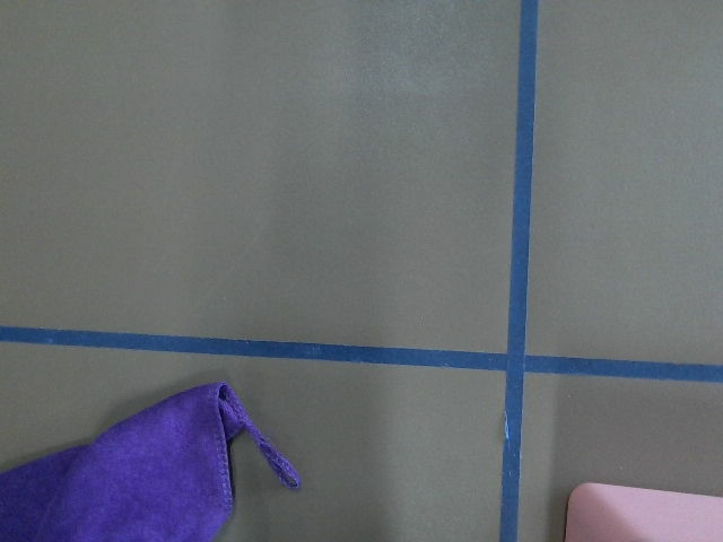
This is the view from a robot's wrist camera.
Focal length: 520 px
From where this photo was taken, how far away is the spot at pixel (249, 252)? Roughly is fine.
=> That's 32 centimetres.
How far off is the spot at pixel (88, 225) from whoever took this picture? Roughly is fine.
=> The camera is 33 centimetres from the spot at pixel (88, 225).
depth from camera for the spot at pixel (244, 501)
Roughly is fine.
=> Somewhere near 32 centimetres.
